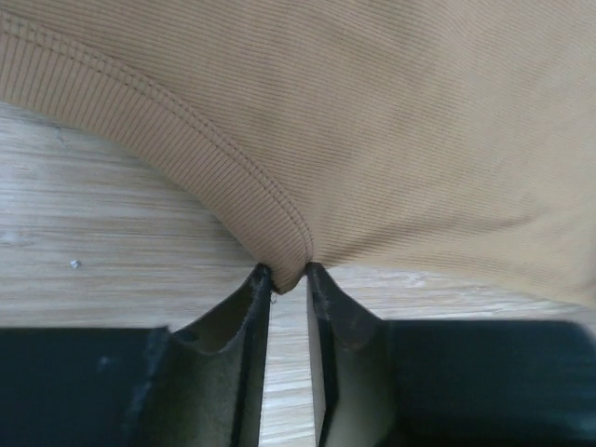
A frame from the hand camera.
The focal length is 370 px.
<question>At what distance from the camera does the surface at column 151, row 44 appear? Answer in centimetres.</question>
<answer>About 11.3cm.</answer>
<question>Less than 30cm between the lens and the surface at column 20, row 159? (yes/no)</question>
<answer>yes</answer>
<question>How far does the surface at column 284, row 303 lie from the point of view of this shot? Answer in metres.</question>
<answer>About 0.163m from the camera.</answer>
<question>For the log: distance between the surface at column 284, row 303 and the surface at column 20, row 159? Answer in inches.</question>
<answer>4.3in or so.</answer>
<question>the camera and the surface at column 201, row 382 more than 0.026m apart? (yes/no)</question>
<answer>yes</answer>
